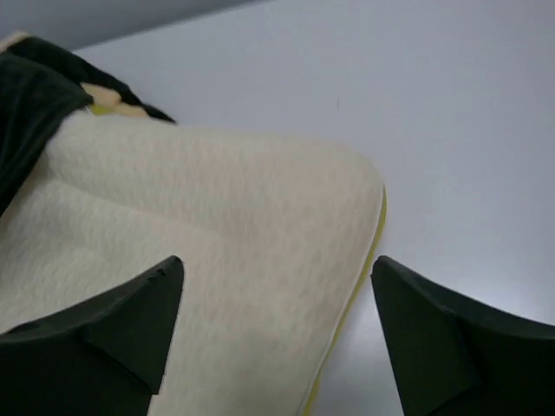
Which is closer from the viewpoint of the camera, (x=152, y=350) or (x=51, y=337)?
(x=51, y=337)

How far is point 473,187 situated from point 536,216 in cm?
5.6

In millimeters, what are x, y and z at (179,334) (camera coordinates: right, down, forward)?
(-78, 94, 259)

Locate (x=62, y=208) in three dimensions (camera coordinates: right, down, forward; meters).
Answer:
(-0.208, -0.002, 0.321)

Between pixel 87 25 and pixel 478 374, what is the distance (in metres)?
0.769

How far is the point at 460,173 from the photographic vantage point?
327 millimetres

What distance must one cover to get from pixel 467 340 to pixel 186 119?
17.02 inches

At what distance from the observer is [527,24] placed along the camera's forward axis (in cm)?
36.2

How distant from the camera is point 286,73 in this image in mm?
428

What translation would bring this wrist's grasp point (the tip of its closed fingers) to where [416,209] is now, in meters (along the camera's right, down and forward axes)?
(0.132, -0.024, 0.178)

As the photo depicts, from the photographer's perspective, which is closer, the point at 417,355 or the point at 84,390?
the point at 84,390

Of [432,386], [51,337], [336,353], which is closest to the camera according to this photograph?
[51,337]

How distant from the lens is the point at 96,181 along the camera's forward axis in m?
0.317

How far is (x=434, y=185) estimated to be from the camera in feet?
1.084

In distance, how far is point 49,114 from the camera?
33.4cm

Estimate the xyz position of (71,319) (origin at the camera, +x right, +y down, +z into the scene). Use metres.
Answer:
(-0.050, 0.026, 0.081)

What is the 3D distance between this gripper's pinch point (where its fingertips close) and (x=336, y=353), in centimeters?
18.2

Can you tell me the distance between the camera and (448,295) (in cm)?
9.7

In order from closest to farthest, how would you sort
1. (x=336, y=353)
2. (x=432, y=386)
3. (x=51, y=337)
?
(x=51, y=337) < (x=432, y=386) < (x=336, y=353)

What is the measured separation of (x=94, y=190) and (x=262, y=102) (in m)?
0.216

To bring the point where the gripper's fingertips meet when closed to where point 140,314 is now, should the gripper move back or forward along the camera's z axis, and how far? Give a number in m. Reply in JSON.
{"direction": "back", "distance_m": 0.047}

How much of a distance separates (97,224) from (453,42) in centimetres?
42.0

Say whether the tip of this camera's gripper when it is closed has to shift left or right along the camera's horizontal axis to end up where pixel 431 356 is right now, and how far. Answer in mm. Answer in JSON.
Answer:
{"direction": "right", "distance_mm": 42}

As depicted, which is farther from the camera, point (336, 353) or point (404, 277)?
point (336, 353)

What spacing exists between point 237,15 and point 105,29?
10.88 inches

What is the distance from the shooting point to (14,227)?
0.328m

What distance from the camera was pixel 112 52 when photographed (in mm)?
542
